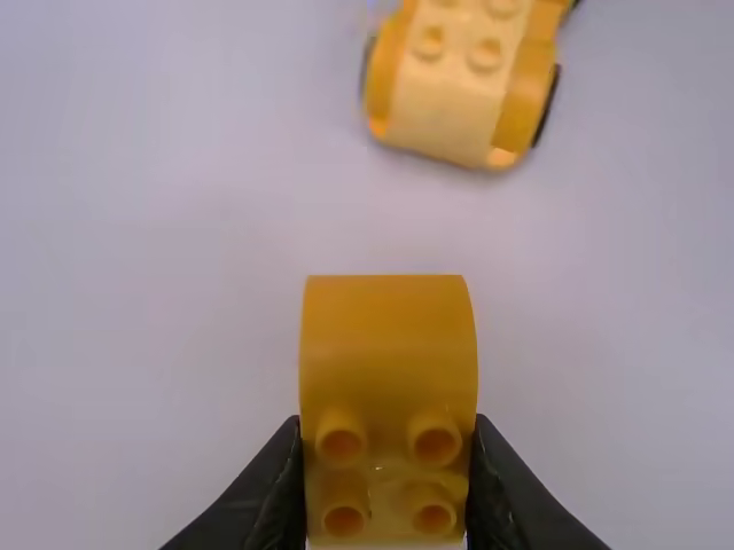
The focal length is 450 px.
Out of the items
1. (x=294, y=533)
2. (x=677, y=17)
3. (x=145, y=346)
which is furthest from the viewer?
(x=145, y=346)

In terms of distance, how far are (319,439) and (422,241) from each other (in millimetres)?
99

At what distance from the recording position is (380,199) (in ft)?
0.552

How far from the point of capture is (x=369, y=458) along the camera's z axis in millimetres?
85

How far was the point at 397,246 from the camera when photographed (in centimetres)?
16.8

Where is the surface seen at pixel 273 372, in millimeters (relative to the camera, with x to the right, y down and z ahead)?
(-41, 37, 176)

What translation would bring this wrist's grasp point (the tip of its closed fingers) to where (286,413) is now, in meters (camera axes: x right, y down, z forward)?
(-0.036, 0.018, 0.081)

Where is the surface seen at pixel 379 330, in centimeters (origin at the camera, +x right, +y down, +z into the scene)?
(0.0, 1.0, 8.4)

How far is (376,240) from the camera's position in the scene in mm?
169

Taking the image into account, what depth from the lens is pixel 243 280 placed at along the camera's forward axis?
6.97 inches

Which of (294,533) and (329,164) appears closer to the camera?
(294,533)

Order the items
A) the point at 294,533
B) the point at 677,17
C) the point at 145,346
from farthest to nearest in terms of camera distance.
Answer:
the point at 145,346 → the point at 677,17 → the point at 294,533

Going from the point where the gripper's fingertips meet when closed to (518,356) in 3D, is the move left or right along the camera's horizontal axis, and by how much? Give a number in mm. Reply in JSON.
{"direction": "right", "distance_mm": 51}

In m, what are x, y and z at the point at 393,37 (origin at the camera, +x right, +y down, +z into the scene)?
(0.005, -0.072, 0.133)

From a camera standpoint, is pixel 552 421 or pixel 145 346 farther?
pixel 145 346

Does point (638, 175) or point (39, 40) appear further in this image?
point (39, 40)

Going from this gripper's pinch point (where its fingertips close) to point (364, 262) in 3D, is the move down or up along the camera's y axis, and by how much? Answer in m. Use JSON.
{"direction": "up", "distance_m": 0.041}

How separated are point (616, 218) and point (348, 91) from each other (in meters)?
0.108

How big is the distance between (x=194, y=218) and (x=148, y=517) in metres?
0.126

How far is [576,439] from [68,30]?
0.259 metres

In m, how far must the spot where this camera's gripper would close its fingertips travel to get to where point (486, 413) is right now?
0.082

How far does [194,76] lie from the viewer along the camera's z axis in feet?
0.583

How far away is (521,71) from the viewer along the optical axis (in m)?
0.126

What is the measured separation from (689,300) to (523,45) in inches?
4.07

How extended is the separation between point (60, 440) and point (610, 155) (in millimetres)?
248

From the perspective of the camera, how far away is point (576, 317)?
159mm

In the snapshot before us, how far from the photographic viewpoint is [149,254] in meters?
0.183
